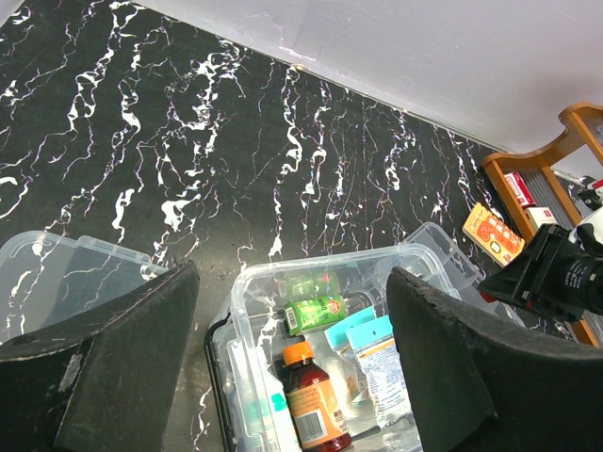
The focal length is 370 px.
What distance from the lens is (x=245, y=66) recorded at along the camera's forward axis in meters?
0.585

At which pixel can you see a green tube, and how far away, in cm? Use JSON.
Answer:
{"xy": [316, 312], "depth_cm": 39.5}

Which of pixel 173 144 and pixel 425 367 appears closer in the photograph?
pixel 425 367

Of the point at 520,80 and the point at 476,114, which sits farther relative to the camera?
the point at 476,114

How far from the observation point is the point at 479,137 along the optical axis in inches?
29.74

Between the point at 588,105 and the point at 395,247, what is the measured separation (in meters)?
0.494

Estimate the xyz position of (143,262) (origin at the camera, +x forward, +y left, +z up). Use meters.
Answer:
(0.373, 0.153, -0.034)

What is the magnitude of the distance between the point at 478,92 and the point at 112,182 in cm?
65.4

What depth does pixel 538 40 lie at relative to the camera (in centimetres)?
60.8

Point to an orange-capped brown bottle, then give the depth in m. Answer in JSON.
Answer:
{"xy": [311, 400], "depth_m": 0.331}

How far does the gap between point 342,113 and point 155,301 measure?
1.872 ft

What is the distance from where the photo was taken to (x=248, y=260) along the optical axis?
0.423 meters

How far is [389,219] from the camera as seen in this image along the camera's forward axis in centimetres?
54.1

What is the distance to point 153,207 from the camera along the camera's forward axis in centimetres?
40.9

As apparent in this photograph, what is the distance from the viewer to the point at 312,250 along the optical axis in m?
0.463

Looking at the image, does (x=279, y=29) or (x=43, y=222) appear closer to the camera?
(x=43, y=222)

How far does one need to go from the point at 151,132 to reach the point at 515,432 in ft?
1.558

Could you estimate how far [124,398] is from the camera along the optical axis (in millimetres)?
88

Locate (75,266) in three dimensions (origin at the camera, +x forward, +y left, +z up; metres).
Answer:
(0.347, 0.208, -0.035)
